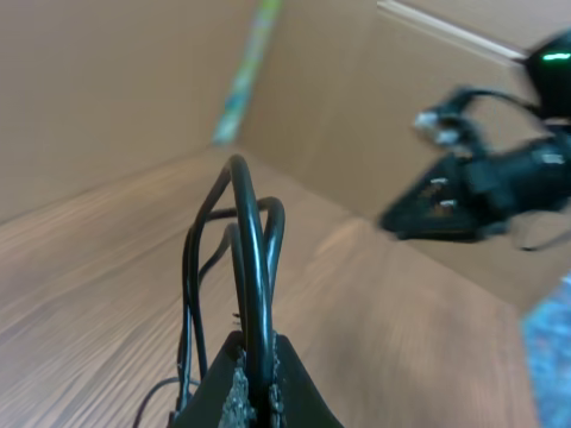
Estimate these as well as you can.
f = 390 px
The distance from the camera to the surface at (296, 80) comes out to 0.901 metres.
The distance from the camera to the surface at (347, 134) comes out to 0.897 metres.
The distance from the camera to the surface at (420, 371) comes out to 0.599 metres.
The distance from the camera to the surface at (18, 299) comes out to 0.439 metres.
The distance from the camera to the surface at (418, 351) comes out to 0.635 metres.
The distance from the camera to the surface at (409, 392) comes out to 0.555 metres.
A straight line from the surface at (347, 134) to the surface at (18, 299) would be 0.707 metres long.
